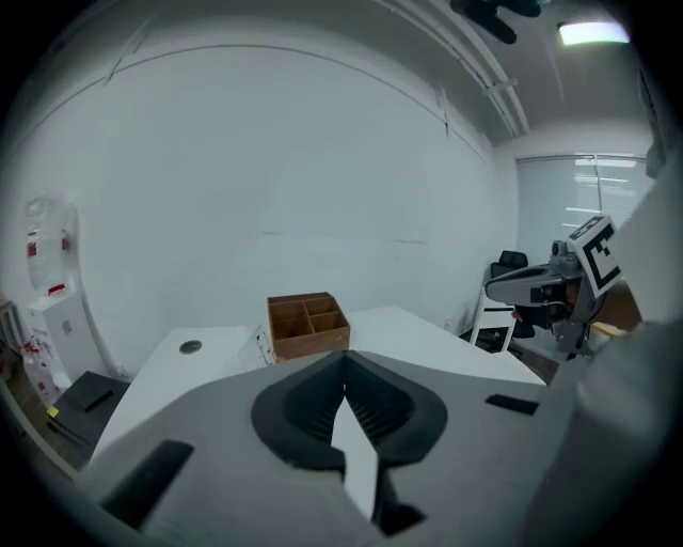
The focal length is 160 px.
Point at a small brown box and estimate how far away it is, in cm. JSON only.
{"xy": [306, 324], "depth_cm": 40.8}
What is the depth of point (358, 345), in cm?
44.5
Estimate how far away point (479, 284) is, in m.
1.63
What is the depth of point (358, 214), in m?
0.80
